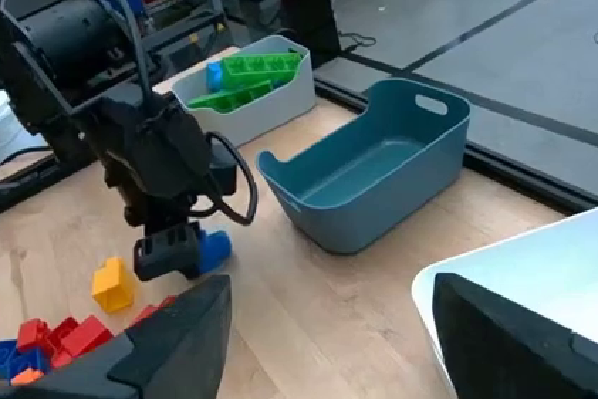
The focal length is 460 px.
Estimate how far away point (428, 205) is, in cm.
46.9
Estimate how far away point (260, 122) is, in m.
0.656
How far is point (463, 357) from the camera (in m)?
0.090
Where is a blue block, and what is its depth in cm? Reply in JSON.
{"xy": [2, 354], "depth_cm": 45.0}
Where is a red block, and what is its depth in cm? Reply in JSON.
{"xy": [78, 340], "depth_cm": 42.9}
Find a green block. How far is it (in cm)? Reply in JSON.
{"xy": [267, 67], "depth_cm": 66.2}
